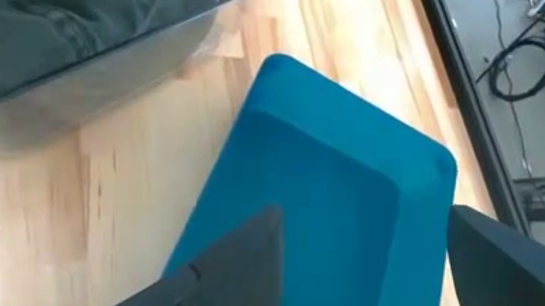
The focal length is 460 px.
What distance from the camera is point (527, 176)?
5.829 feet

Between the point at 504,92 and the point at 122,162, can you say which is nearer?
the point at 122,162

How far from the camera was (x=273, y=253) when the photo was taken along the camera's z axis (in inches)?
3.49

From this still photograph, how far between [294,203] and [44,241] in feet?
0.584

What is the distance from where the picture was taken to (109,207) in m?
0.329

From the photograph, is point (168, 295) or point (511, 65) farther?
point (511, 65)

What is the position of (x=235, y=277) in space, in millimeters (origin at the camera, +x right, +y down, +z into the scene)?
(-5, 19, 70)

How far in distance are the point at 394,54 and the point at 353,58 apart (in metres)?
0.059

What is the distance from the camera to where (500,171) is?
0.468m

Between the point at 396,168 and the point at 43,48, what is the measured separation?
11.52 inches

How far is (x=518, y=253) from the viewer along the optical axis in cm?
7.6

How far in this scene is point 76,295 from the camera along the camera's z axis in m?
0.301

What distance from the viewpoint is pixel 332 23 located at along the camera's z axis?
483mm

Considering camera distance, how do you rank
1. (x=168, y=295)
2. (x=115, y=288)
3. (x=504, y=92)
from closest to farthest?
(x=168, y=295), (x=115, y=288), (x=504, y=92)

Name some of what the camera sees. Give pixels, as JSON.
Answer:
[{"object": "filled container", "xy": [65, 17]}]

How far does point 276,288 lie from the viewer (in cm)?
9.6

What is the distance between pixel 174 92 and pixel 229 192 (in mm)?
94

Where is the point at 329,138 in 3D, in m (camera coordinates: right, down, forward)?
(0.052, -0.013, 0.410)
